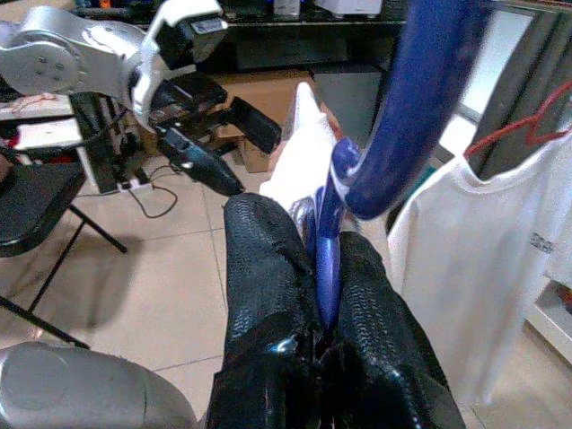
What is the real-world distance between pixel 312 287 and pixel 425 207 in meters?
0.420

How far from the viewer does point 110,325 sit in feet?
3.299

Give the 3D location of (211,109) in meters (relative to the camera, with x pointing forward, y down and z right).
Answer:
(0.292, -0.086, -0.061)

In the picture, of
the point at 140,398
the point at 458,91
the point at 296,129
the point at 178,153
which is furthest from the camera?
the point at 140,398

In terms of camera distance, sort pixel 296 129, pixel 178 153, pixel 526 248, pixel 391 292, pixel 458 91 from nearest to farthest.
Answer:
pixel 458 91 < pixel 391 292 < pixel 296 129 < pixel 178 153 < pixel 526 248

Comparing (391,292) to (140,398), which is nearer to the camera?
(391,292)

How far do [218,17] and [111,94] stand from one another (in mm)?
127

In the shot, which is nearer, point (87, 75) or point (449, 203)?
point (87, 75)

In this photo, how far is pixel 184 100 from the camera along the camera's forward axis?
0.896 ft

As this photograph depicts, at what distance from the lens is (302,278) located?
2.57 inches

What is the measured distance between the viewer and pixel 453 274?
0.515 m

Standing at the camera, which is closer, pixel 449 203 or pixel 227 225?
pixel 227 225

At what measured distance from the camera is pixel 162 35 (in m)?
0.258

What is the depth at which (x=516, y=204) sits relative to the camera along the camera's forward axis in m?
0.459

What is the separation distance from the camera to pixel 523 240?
0.484m

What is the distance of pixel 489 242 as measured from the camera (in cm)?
48.9

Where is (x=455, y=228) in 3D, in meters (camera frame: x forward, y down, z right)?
(0.473, 0.019, 0.224)

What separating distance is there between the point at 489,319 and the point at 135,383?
516 mm

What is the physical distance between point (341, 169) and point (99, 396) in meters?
0.357

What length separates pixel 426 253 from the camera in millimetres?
490

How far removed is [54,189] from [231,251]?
3.269ft

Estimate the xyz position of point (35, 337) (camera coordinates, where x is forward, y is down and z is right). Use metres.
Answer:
(0.975, 0.337, -0.684)

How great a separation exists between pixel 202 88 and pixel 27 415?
28.3 centimetres
